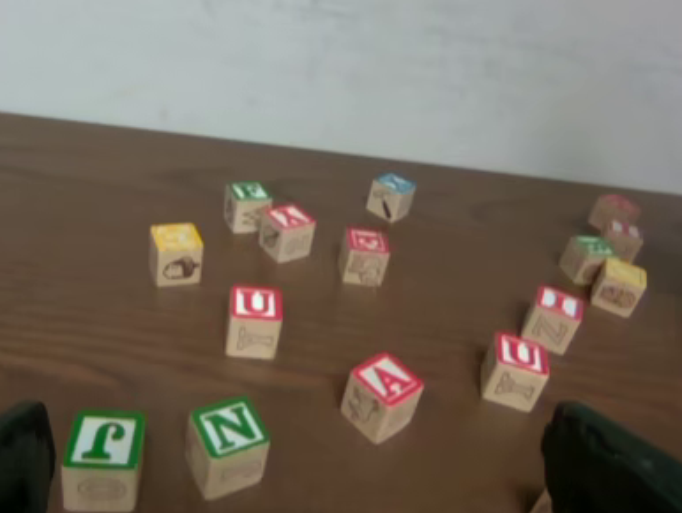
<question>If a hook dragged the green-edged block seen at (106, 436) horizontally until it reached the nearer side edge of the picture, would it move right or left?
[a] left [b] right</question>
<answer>a</answer>
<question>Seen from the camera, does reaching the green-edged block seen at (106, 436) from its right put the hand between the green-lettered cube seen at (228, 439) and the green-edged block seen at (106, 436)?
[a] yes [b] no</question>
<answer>a</answer>
